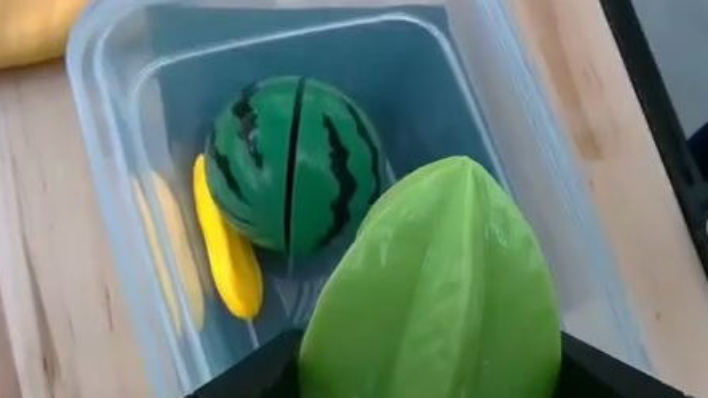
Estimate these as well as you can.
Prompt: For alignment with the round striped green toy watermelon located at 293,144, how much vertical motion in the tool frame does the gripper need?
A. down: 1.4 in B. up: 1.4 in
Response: B. up: 1.4 in

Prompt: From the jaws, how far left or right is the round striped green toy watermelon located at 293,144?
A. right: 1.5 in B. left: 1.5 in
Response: B. left: 1.5 in

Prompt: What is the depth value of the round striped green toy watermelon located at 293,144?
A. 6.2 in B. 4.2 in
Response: A. 6.2 in

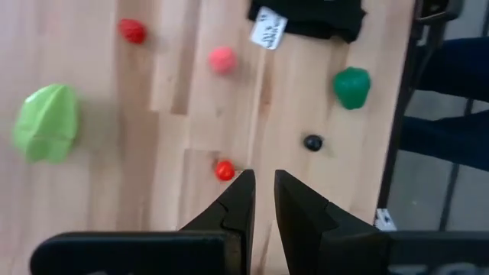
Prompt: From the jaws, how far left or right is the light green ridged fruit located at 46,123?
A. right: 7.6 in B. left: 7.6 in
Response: B. left: 7.6 in

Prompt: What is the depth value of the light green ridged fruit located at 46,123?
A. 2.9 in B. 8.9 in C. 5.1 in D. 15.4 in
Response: B. 8.9 in

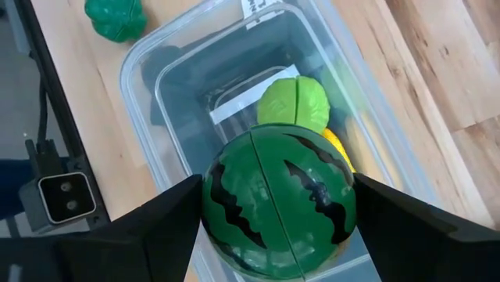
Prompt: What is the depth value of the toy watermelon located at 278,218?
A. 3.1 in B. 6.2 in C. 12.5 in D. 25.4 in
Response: A. 3.1 in

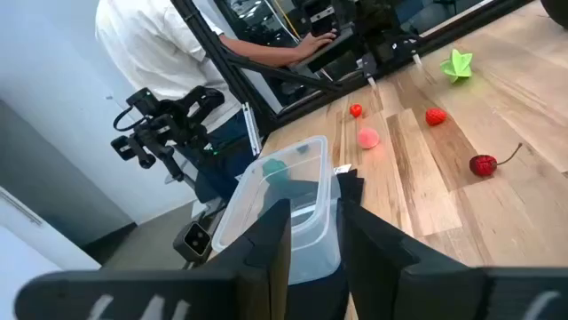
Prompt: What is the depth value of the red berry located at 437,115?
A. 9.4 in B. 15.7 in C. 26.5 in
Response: B. 15.7 in

